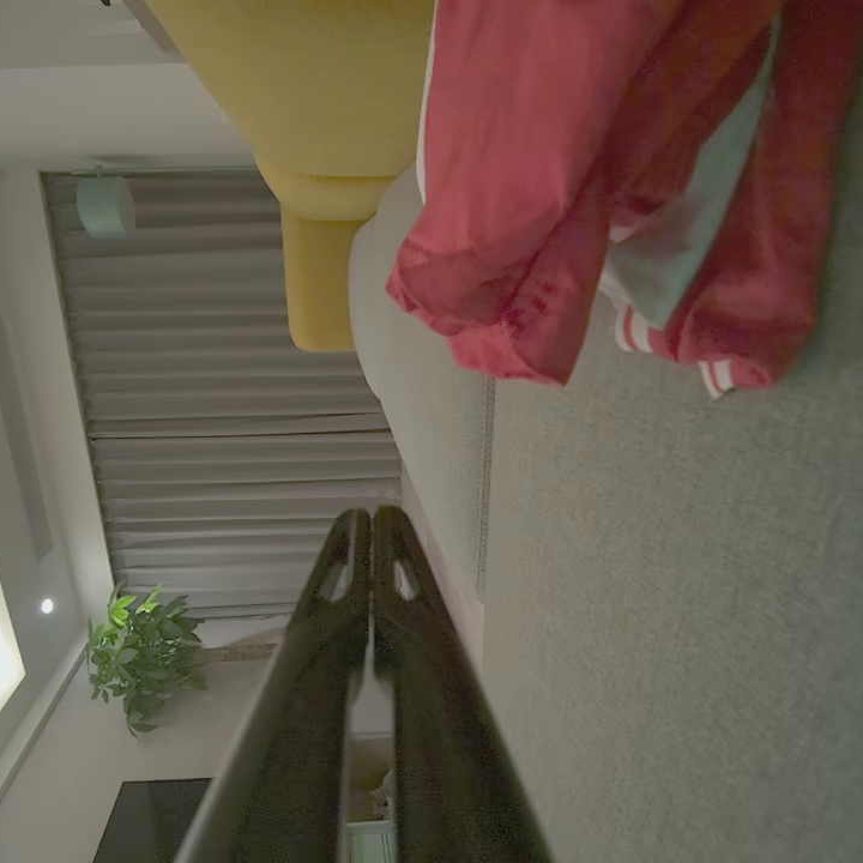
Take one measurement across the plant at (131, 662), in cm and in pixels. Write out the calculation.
Actual span ≈ 54.5 cm
Edges: (92, 666), (191, 658)
Apparent span = √((191 - 92)² + (666 - 658)²) = 99 px
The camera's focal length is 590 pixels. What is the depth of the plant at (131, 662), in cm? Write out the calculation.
Distance = focal length × actual span / apparent span = 590 × 54.5 / 99 = 324.8 cm
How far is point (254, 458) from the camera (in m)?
3.88
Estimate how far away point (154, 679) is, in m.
3.38
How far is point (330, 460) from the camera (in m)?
3.91
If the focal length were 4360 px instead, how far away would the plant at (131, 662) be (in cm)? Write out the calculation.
Distance = focal length × actual span / apparent span = 4360 × 54.5 / 99 = 2400.2 cm
